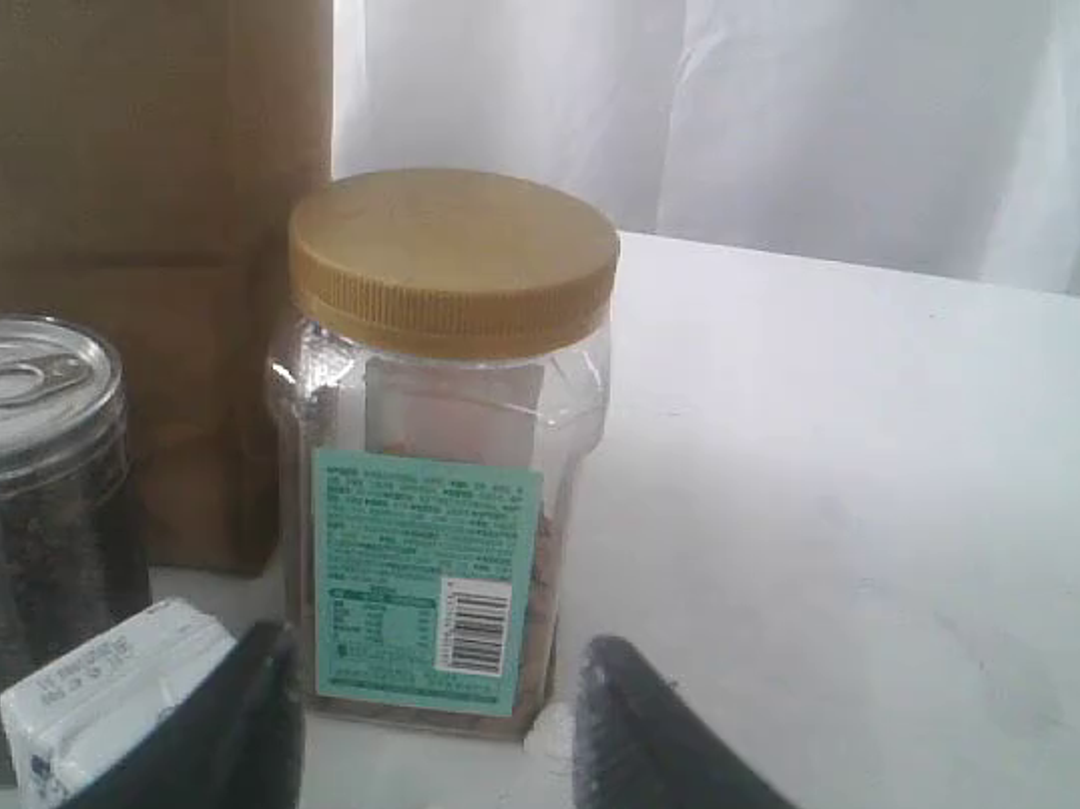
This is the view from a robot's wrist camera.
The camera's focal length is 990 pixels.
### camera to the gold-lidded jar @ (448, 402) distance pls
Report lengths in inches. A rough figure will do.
~10 in

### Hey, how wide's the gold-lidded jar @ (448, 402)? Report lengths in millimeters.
~84 mm

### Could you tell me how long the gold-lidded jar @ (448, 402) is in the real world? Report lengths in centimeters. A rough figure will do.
~18 cm

